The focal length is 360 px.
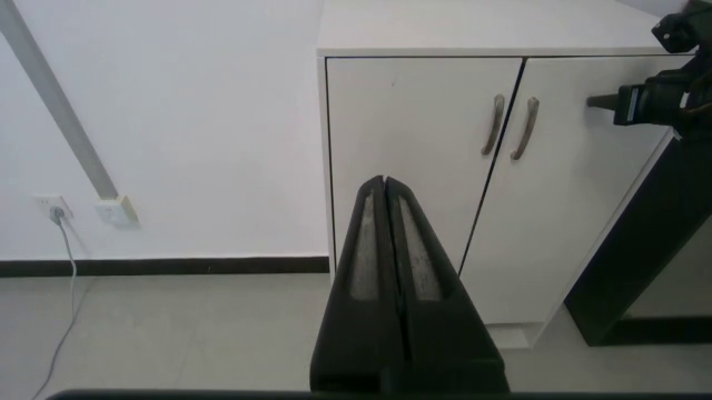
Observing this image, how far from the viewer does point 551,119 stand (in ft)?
1.699

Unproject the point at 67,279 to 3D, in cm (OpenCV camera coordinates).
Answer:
(-89.8, 24.2, 114.3)

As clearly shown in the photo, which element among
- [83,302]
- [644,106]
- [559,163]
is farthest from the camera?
[83,302]

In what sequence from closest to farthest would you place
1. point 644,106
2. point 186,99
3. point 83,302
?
point 644,106, point 186,99, point 83,302

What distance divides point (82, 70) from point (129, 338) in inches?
27.60

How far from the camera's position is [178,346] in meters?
0.990

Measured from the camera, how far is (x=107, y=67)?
2.414 ft

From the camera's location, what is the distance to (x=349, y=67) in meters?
0.451

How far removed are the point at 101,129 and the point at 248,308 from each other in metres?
0.594

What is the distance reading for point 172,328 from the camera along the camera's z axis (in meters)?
1.027

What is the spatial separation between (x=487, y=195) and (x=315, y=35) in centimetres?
43.4

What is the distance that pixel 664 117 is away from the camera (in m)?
0.392

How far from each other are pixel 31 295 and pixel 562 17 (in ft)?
4.976

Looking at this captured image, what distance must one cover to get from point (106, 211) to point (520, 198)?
98.4cm

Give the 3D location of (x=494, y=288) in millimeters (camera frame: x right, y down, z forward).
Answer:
(303, 185, 788)

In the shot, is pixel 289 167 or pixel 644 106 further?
pixel 289 167

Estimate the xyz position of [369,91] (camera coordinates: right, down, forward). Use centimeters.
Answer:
(2.0, -14.4, 47.5)

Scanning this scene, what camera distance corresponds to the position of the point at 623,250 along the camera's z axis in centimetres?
82.7

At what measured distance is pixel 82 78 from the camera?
0.748 m

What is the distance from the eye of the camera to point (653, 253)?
2.424 feet

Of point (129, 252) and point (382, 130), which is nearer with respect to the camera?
point (382, 130)

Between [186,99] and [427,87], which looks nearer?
[427,87]

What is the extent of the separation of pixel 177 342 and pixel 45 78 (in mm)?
700
